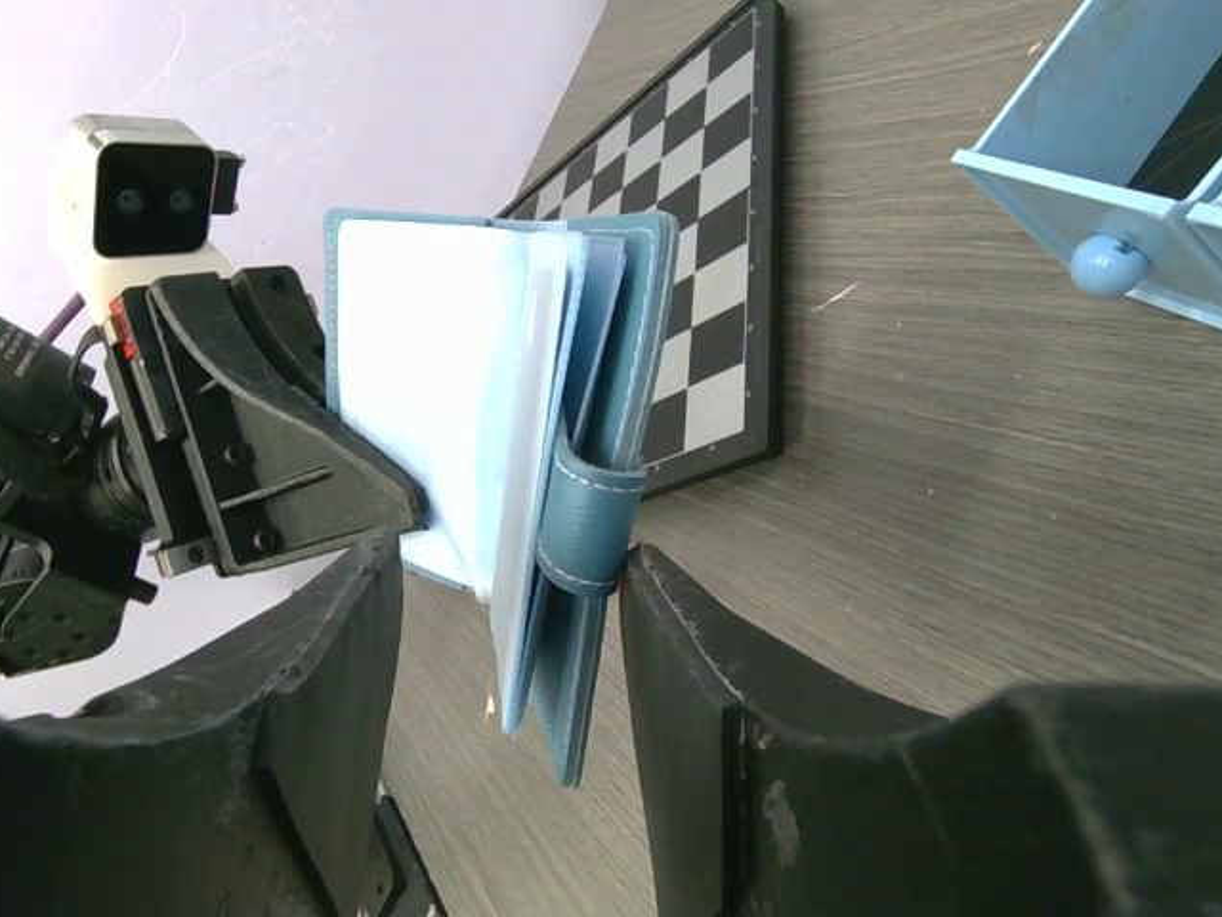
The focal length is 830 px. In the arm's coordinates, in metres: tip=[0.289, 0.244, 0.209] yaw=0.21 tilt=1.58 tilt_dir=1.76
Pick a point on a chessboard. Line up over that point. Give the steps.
Chessboard: at (680, 153)
Where the gripper would land: (523, 560)
Offset right in the picture ≈ -0.046 m (measured parallel to the ground, though from here the point appears right of the landing spot)
Offset up in the picture ≈ 0.380 m
Picture right, in the arm's axes = (cos(yaw), sin(yaw)) = (cos(0.21), sin(0.21)) = (0.978, 0.208)
Picture up, in the arm's axes = (-sin(yaw), cos(yaw)) = (-0.208, 0.978)
Move = offset right · picture right + offset up · picture up = -0.046 · (0.978, 0.208) + 0.380 · (-0.208, 0.978) = (-0.124, 0.362) m
Target = tip + move = (0.289, 0.244) + (-0.124, 0.362) = (0.165, 0.606) m
Length of the move = √((-0.124)² + 0.362²) = 0.383 m
Lined up before moving (within 0.02 m)? 0.383 ≥ 0.02, so no
